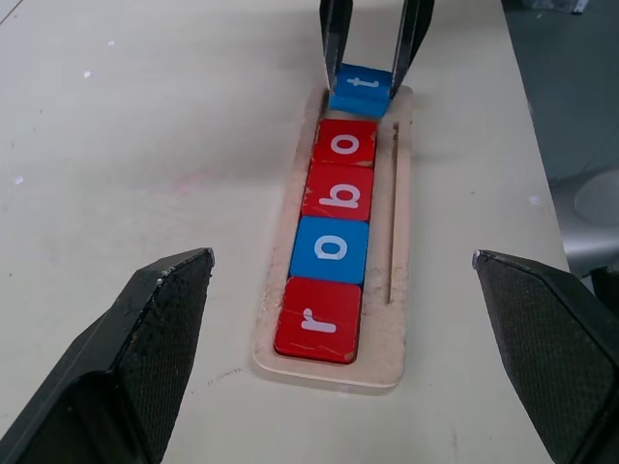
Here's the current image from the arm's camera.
Prompt: Is the point at x=411, y=217 out past 100 mm from the camera?
Response: yes

Prompt: The point at x=344, y=260 — depth?
Response: 162 mm

Prompt: Given 190 mm, is the point at x=265, y=427 nearer the camera than that?
Response: yes

Prompt: Does the gap between the lens and the point at x=309, y=110 exceed 470 mm?
Response: no

Prompt: Let me know the depth of the point at x=589, y=364.
Response: 62 mm

